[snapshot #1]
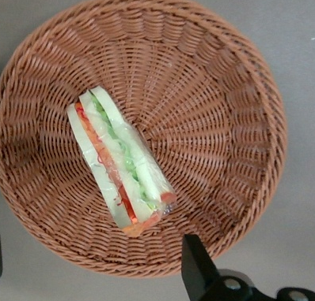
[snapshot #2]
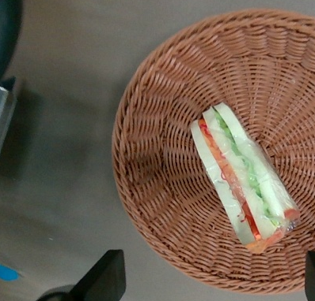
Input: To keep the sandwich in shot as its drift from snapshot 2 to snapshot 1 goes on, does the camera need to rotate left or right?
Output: Left.
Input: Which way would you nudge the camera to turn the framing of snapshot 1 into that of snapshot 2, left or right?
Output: Left.
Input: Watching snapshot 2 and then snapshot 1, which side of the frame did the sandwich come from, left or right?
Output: Right.
